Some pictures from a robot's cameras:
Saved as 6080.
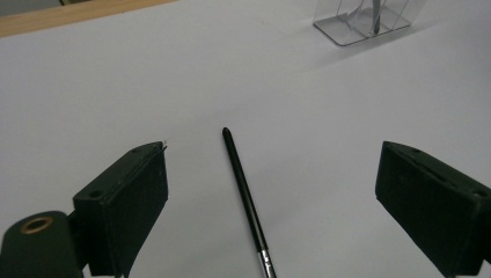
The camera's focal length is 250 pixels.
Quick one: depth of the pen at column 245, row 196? around 18.1cm
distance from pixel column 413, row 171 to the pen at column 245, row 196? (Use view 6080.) around 11.9cm
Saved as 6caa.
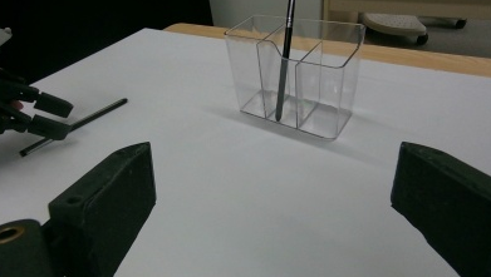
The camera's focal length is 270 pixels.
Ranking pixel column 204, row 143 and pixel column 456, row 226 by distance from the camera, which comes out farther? pixel column 204, row 143
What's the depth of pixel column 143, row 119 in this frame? around 36.6cm
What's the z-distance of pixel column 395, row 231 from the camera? around 20.5cm
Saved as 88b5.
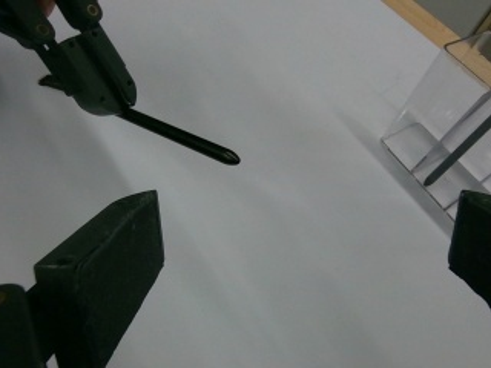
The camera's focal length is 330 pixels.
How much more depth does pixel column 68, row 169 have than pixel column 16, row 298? around 18.8cm
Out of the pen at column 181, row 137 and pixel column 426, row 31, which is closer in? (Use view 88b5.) the pen at column 181, row 137
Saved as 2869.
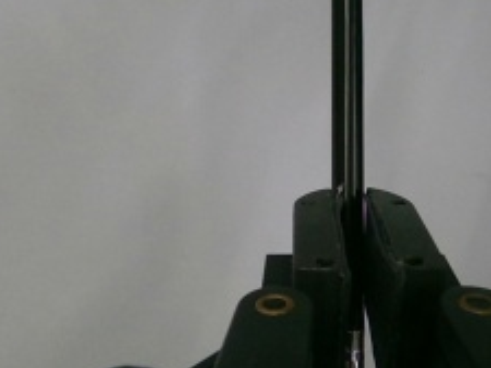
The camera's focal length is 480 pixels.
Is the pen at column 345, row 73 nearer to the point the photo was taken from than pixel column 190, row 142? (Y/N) Y
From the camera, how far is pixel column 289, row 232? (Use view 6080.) around 17.0cm
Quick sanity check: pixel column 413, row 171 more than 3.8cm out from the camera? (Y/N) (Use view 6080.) Y
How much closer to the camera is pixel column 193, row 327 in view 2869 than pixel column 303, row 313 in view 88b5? 4.0cm
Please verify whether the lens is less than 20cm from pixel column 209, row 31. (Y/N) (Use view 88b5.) N
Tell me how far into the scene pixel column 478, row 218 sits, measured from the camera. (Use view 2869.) around 17.8cm
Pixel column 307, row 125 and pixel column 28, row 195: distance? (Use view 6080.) around 22.1cm
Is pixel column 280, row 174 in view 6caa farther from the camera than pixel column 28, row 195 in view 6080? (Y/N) Y
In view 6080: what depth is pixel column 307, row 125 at around 22.5cm
